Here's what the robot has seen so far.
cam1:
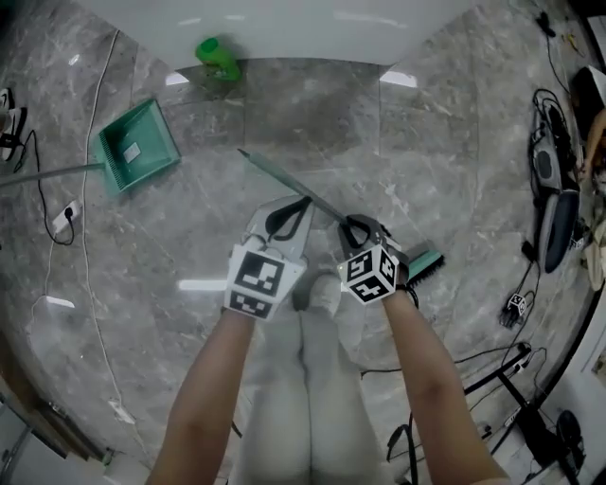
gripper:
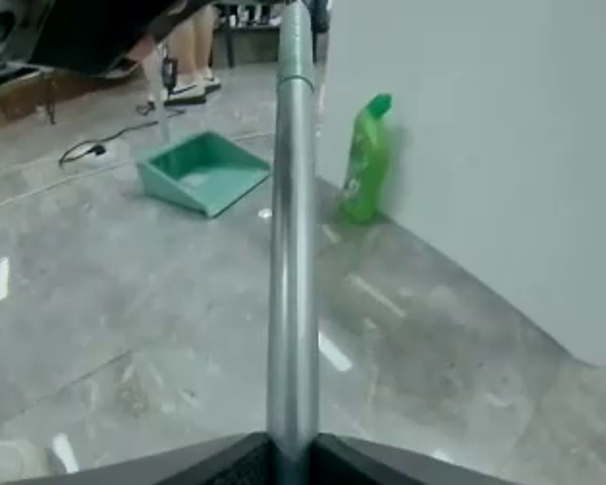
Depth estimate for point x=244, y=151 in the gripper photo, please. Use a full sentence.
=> Measured from the camera, point x=244, y=151 in the gripper photo is 28.6 in away.
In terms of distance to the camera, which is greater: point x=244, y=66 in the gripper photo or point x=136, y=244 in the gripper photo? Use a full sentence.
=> Between point x=136, y=244 in the gripper photo and point x=244, y=66 in the gripper photo, the one that lies farther from the camera is point x=244, y=66 in the gripper photo.
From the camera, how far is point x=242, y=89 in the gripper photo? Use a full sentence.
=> Seen from the camera, point x=242, y=89 in the gripper photo lies at a depth of 61.8 in.
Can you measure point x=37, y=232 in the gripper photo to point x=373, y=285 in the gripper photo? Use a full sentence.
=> The estimated distance from point x=373, y=285 in the gripper photo to point x=37, y=232 in the gripper photo is 28.1 in.
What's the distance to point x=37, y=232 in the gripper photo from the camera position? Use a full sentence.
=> Looking through the camera, point x=37, y=232 in the gripper photo is about 20.6 in away.
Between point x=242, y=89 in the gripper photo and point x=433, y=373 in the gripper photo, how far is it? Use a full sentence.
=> distance from point x=433, y=373 in the gripper photo to point x=242, y=89 in the gripper photo is roughly 66.3 in
